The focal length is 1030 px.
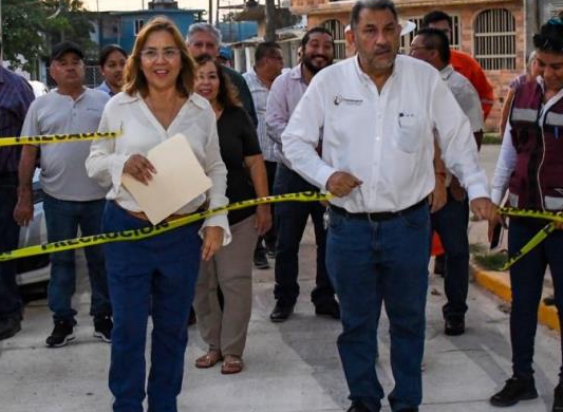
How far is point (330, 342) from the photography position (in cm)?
660

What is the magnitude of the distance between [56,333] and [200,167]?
263 centimetres

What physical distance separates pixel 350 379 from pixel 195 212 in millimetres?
1090

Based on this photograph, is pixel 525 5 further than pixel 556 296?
Yes

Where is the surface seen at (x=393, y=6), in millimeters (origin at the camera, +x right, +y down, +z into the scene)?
(523, -932, 4842)

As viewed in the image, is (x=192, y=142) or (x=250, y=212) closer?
(x=192, y=142)

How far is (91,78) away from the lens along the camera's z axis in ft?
162

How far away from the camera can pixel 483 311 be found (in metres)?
7.36

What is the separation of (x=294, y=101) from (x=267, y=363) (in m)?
2.18

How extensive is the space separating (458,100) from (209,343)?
2.38 meters

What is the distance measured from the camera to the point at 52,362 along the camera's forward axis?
6.39m

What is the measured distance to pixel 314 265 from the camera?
30.5ft

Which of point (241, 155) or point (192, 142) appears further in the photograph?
point (241, 155)

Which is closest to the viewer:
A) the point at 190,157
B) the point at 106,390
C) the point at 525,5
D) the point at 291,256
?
the point at 190,157

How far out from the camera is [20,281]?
7923 millimetres

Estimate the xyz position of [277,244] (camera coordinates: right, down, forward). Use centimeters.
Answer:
(-3, 27, 737)

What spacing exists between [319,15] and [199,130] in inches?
1105

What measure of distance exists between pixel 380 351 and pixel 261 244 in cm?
330

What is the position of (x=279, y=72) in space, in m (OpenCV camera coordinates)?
(-0.02, -1.18, 9.12)

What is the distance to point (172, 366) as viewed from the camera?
16.1ft

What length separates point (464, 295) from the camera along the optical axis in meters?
6.68

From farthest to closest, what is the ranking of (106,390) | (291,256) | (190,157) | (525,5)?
1. (525,5)
2. (291,256)
3. (106,390)
4. (190,157)

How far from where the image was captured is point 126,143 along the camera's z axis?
475 cm
